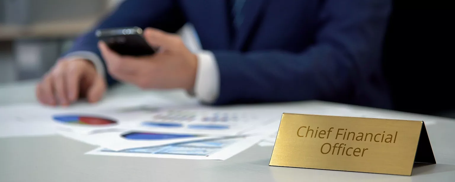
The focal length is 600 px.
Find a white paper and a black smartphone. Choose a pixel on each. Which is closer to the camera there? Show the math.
White paper: pixel (189, 149), depth ≈ 76.4 cm
Black smartphone: pixel (125, 41), depth ≈ 101.8 cm
Comparison: 76.4 < 101.8
Closer: white paper
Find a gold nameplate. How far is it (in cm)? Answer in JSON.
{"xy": [351, 144], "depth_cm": 66.5}
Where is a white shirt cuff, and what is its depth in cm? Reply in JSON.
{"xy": [207, 78], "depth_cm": 112.4}
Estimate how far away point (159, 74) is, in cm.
109.2
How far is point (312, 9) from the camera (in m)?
1.31
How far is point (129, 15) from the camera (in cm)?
147.9
